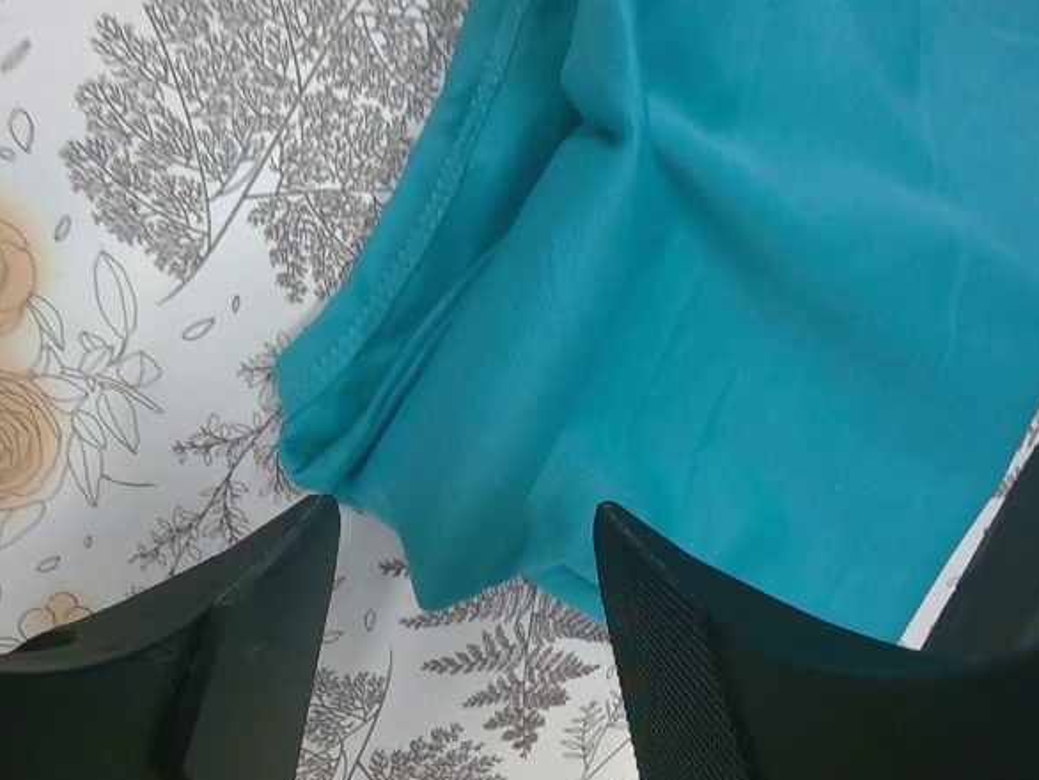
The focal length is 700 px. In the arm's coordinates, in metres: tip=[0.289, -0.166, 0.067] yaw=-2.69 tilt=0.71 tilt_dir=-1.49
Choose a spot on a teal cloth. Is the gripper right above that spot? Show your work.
Teal cloth: pixel (703, 265)
Spot straight below the gripper: (454, 507)
Offset right in the image ≈ 0.067 m
Offset up in the image ≈ 0.053 m
Image right, in the arm's axes = (cos(yaw), sin(yaw)) = (cos(-2.69), sin(-2.69)) = (-0.900, -0.436)
Image up, in the arm's axes = (-sin(yaw), cos(yaw)) = (0.436, -0.900)
Move = offset right × image right + offset up × image up = 0.067 × (-0.900, -0.436) + 0.053 × (0.436, -0.900) = (-0.037, -0.077) m
Target = tip + move = (0.289, -0.166) + (-0.037, -0.077) = (0.252, -0.243) m
Length of the move = √((-0.037)² + (-0.077)²) = 0.085 m
Lined up (within 0.02 m)? 0.085 ≥ 0.02, so no
